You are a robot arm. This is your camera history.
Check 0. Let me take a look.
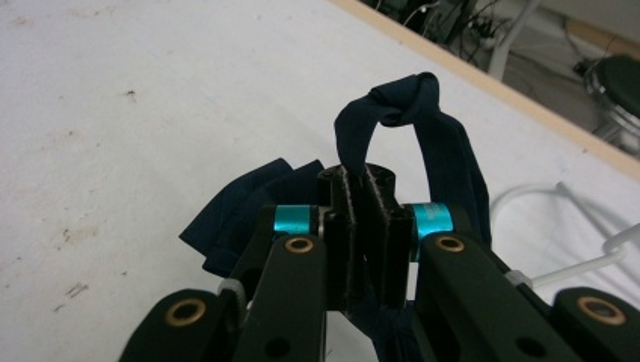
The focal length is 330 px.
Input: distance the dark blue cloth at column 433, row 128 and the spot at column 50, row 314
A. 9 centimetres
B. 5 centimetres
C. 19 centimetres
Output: C.
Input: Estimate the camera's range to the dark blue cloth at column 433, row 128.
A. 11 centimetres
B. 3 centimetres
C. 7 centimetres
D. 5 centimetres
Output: A.
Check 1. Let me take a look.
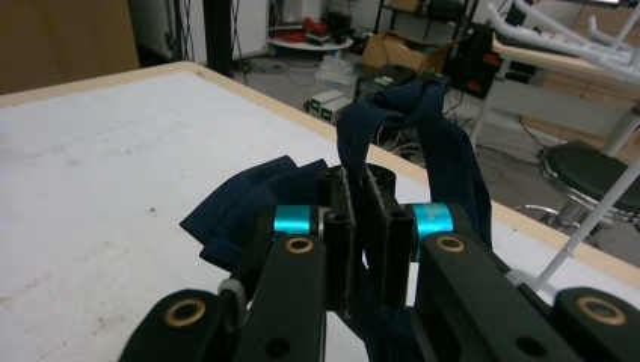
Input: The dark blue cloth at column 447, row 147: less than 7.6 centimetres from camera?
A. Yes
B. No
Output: B.
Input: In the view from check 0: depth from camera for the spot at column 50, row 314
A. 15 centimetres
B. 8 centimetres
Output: A.
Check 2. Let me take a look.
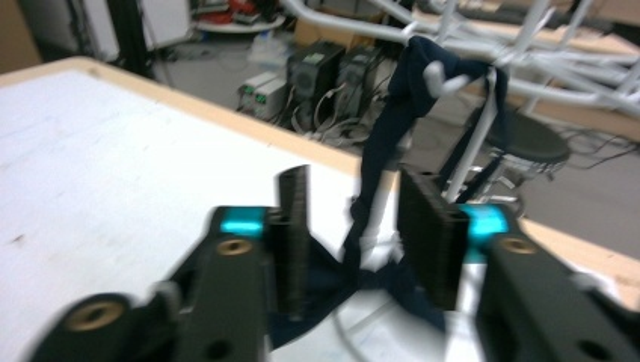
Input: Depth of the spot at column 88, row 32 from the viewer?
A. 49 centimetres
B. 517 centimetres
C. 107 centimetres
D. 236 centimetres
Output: C.
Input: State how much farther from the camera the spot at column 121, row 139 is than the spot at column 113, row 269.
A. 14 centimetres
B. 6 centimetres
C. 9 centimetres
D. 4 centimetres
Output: A.
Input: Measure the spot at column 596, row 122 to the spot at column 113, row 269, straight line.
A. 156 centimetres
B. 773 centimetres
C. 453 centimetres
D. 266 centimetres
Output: D.
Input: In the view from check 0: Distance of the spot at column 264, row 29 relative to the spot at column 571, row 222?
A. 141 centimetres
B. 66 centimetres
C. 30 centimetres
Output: C.
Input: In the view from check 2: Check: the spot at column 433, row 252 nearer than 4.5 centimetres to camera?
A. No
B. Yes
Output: A.
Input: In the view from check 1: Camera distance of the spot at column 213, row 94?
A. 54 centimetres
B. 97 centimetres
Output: A.
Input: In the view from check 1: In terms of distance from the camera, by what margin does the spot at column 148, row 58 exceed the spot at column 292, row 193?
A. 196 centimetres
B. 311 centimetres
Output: A.
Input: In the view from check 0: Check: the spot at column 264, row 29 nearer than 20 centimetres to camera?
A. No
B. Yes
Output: A.
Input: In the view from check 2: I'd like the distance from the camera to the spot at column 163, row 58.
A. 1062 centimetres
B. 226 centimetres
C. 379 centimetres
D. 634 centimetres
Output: B.
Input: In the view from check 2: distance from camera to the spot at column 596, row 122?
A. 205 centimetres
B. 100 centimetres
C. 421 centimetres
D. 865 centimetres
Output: A.
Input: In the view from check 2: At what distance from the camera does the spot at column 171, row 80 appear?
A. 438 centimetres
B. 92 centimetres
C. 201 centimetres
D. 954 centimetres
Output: C.
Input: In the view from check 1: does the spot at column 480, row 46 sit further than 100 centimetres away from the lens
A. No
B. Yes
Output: B.
